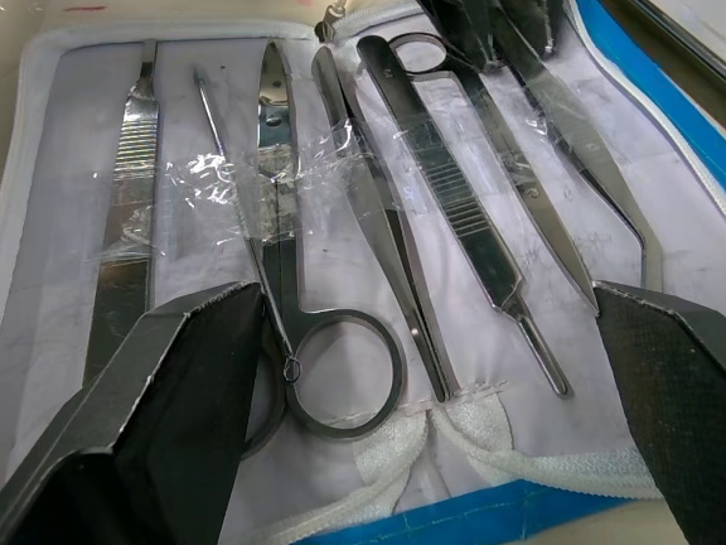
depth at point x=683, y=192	11.4cm
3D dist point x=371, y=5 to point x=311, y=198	9.4cm
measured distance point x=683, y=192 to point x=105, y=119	14.9cm
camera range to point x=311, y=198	11.8cm
